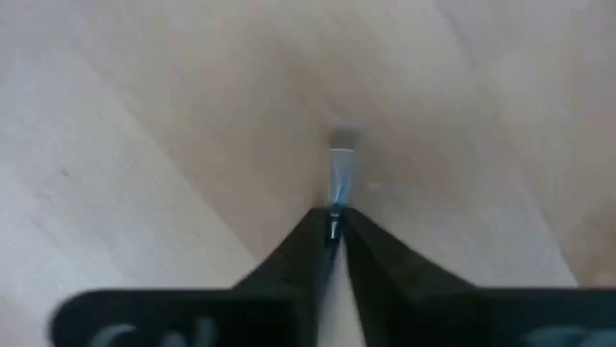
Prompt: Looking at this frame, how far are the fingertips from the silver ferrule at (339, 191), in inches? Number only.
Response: 1.2

